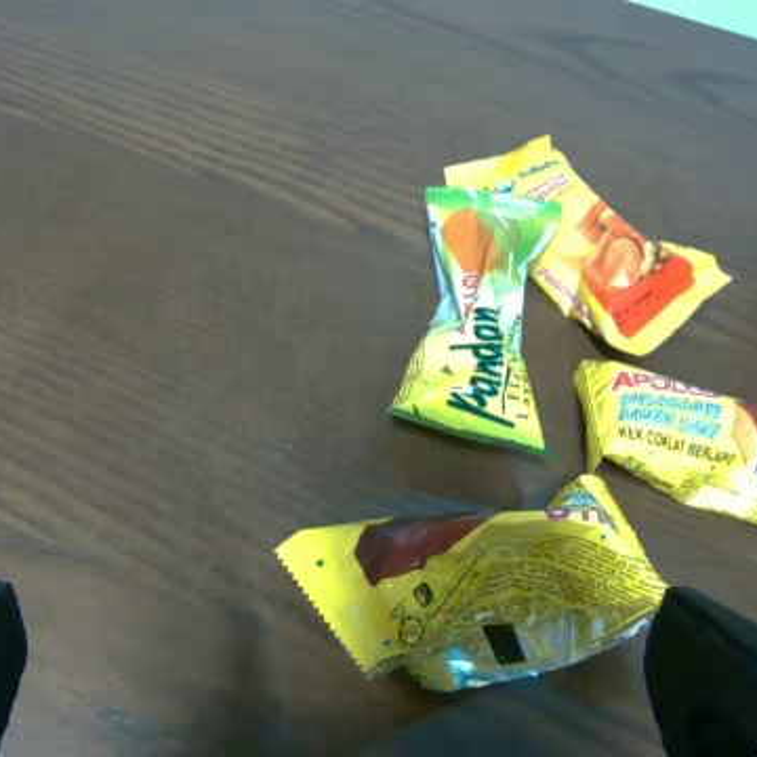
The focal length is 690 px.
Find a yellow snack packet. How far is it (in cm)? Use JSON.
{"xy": [482, 598], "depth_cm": 18.2}
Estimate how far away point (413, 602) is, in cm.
17.9
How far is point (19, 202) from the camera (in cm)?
29.6
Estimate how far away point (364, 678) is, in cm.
19.7
